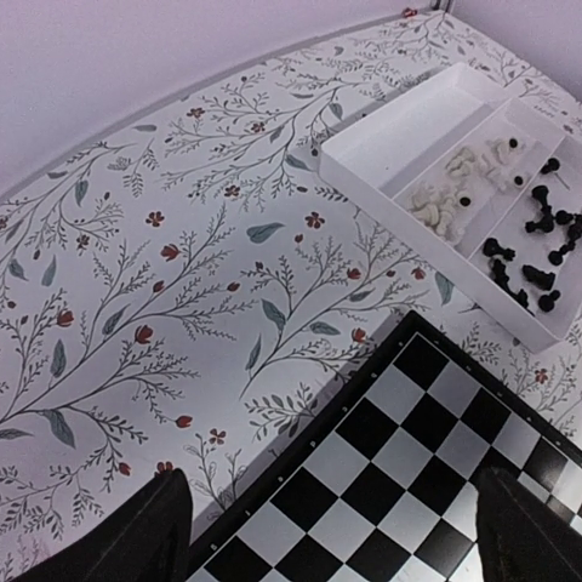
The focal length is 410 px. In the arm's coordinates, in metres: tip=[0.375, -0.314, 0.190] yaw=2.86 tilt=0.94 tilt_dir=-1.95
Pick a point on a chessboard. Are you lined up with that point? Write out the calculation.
Chessboard: at (369, 496)
Where the gripper would land, going straight down: (301, 491)
Gap right in the picture ≈ 0.044 m
Gap up in the picture ≈ -0.004 m
Picture right, in the arm's axes = (cos(yaw), sin(yaw)) = (cos(2.86), sin(2.86)) = (-0.961, 0.278)
Picture up, in the arm's axes = (-sin(yaw), cos(yaw)) = (-0.278, -0.961)
Move = gap right × picture right + gap up × picture up = 0.044 × (-0.961, 0.278) + (-0.004) × (-0.278, -0.961) = (-0.041, 0.016) m
Target = tip + move = (0.375, -0.314) + (-0.041, 0.016) = (0.334, -0.298) m
Length of the move = √((-0.041)² + 0.016²) = 0.044 m
Lined up (within 0.02 m)? 0.044 ≥ 0.02, so no
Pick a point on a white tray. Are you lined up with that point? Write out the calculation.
White tray: at (399, 148)
Where the gripper would land, going straight down: (301, 491)
Gap right in the picture ≈ 0.091 m
Gap up in the picture ≈ 0.319 m
Picture right, in the arm's axes = (cos(yaw), sin(yaw)) = (cos(2.86), sin(2.86)) = (-0.961, 0.278)
Picture up, in the arm's axes = (-sin(yaw), cos(yaw)) = (-0.278, -0.961)
Move = gap right × picture right + gap up × picture up = 0.091 × (-0.961, 0.278) + 0.319 × (-0.278, -0.961) = (-0.176, -0.281) m
Target = tip + move = (0.375, -0.314) + (-0.176, -0.281) = (0.199, -0.595) m
Length of the move = √((-0.176)² + (-0.281)²) = 0.332 m
Lined up (within 0.02 m)? 0.332 ≥ 0.02, so no
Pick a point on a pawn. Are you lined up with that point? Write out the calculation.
Pawn: at (542, 279)
Where the gripper would land, going straight down: (301, 491)
Gap right in the picture ≈ 0.212 m
Gap up in the picture ≈ 0.169 m
Picture right, in the arm's axes = (cos(yaw), sin(yaw)) = (cos(2.86), sin(2.86)) = (-0.961, 0.278)
Picture up, in the arm's axes = (-sin(yaw), cos(yaw)) = (-0.278, -0.961)
Move = gap right × picture right + gap up × picture up = 0.212 × (-0.961, 0.278) + 0.169 × (-0.278, -0.961) = (-0.251, -0.103) m
Target = tip + move = (0.375, -0.314) + (-0.251, -0.103) = (0.124, -0.417) m
Length of the move = √((-0.251)² + (-0.103)²) = 0.271 m
Lined up (within 0.02 m)? 0.271 ≥ 0.02, so no
